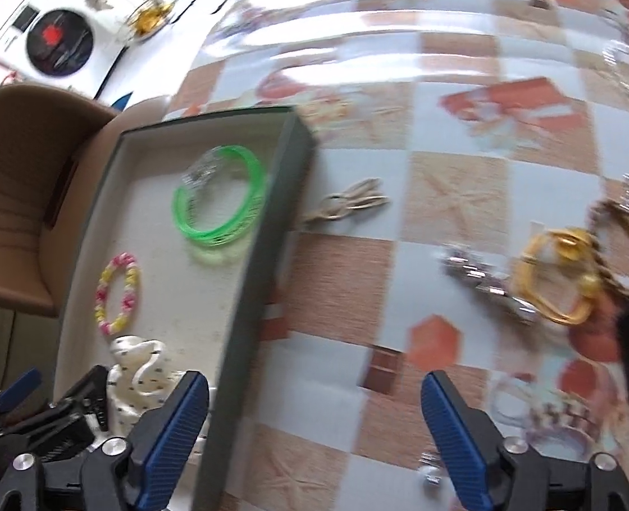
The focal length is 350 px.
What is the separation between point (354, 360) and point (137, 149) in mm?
295

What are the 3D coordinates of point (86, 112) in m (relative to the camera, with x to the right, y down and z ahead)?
(-0.511, -0.337, 0.610)

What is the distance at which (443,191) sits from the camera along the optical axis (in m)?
0.198

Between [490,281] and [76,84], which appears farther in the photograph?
[76,84]

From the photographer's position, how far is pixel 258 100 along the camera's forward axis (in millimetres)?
281

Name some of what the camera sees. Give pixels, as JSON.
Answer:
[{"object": "gold bangle", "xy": [556, 278]}]

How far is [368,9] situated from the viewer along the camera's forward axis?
0.267m

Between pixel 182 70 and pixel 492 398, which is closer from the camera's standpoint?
pixel 492 398

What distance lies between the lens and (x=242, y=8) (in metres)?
0.346

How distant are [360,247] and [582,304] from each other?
0.137 m

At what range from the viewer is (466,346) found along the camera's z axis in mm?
169

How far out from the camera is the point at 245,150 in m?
0.248

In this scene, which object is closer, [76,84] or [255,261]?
[255,261]

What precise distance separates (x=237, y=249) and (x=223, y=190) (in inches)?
2.11

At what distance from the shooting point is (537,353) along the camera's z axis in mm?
152

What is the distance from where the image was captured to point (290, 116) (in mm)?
214

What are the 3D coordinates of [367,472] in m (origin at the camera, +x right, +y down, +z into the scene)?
(0.031, 0.123, 0.167)

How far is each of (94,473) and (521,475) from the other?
0.100m
